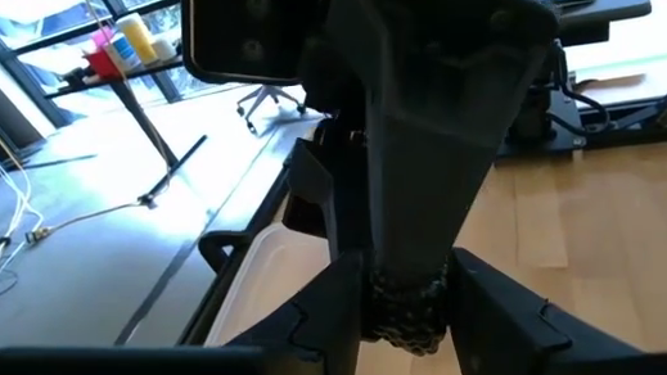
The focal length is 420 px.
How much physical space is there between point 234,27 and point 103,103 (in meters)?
4.572

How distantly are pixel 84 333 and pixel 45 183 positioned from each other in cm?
209.5

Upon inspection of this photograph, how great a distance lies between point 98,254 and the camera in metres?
2.359

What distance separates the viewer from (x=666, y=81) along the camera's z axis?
545 millimetres

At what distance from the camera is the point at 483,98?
97mm

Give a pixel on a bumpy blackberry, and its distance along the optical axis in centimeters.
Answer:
(402,316), 9.3 centimeters

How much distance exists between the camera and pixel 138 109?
2.676 m

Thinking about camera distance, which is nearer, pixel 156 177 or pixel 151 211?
pixel 151 211

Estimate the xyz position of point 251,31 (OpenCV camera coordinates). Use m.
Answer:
(-0.031, -0.059, 0.161)

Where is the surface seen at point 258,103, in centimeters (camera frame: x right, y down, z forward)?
(-54.0, -61.6, 313.2)

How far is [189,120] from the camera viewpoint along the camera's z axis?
11.598 ft

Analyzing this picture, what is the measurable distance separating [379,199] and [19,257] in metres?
3.191

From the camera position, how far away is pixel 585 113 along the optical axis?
522 mm

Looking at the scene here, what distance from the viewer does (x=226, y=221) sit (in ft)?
7.286

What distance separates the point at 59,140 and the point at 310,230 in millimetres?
4807

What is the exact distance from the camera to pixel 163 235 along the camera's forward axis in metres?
2.301

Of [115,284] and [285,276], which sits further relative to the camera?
[115,284]

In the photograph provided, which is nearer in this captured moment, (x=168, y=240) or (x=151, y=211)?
(x=168, y=240)
